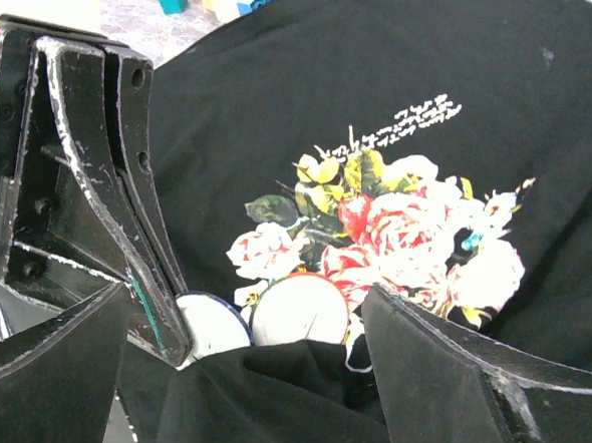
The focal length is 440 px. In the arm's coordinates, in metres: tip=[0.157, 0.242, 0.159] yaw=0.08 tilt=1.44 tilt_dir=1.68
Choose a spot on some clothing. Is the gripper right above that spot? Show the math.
Clothing: pixel (495, 92)
Where the gripper would land: (262, 317)
Offset right in the picture: about 0.168 m
Offset up in the picture: about 0.219 m
Picture right, in the arm's axes = (cos(yaw), sin(yaw)) = (cos(0.08), sin(0.08)) = (0.997, 0.080)
Picture up, in the arm's axes = (-sin(yaw), cos(yaw)) = (-0.080, 0.997)
Move = offset right * picture right + offset up * picture up = 0.168 * (0.997, 0.080) + 0.219 * (-0.080, 0.997) = (0.150, 0.232) m
New position = tip + move = (0.157, 0.242) + (0.150, 0.232) = (0.307, 0.474) m
Distance to move = sqrt(0.150^2 + 0.232^2) = 0.276 m
Lined up (within 0.02 m)? 0.276 >= 0.02, so no
